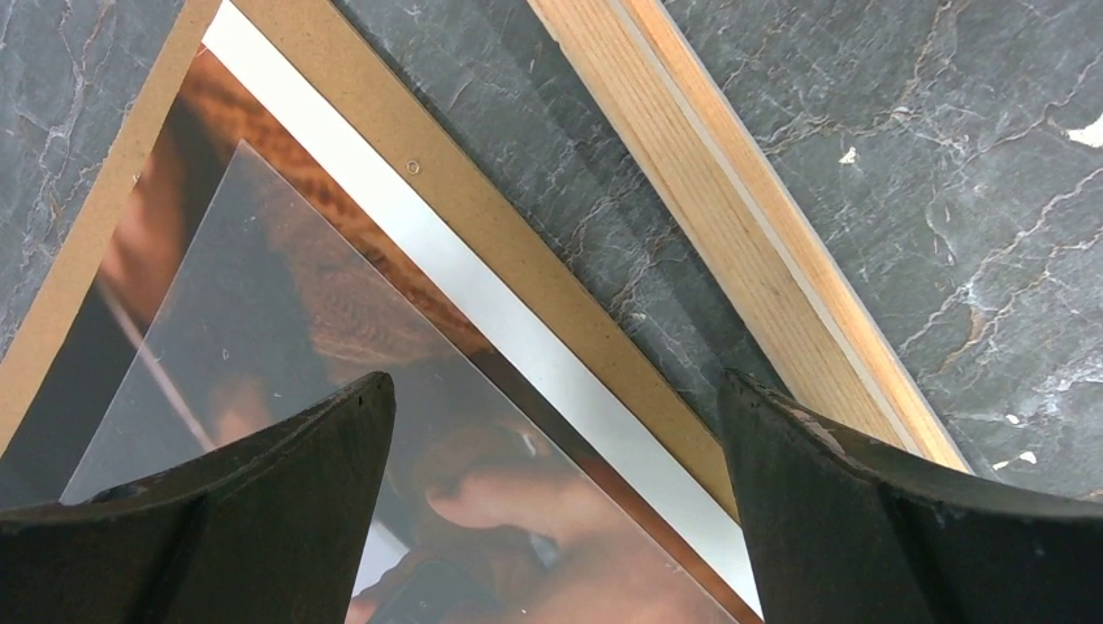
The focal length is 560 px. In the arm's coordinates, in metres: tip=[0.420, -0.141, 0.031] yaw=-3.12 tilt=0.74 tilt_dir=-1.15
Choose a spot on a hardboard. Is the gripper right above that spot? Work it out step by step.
Hardboard: pixel (331, 57)
Spot straight below the gripper: (570, 368)
Gap right in the image ≈ -0.071 m
Gap up in the image ≈ 0.089 m
Image right, in the arm's axes = (cos(yaw), sin(yaw)) = (cos(-3.12), sin(-3.12)) = (-1.000, -0.022)
Image up, in the arm's axes = (-sin(yaw), cos(yaw)) = (0.022, -1.000)
Move = gap right × image right + gap up × image up = -0.071 × (-1.000, -0.022) + 0.089 × (0.022, -1.000) = (0.073, -0.087) m
Goal = tip + move = (0.420, -0.141) + (0.073, -0.087) = (0.493, -0.228) m
Length of the move = √(0.073² + (-0.087)²) = 0.114 m
Lined up (within 0.02 m)? 0.114 ≥ 0.02, so no
